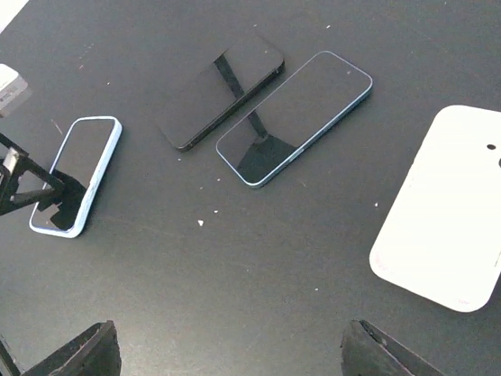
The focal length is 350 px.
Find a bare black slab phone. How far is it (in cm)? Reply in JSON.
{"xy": [251, 63], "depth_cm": 37.8}
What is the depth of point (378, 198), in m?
0.281
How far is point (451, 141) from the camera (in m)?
0.273
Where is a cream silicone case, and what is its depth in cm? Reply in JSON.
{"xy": [441, 247], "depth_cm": 24.9}
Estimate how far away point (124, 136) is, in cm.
41.6
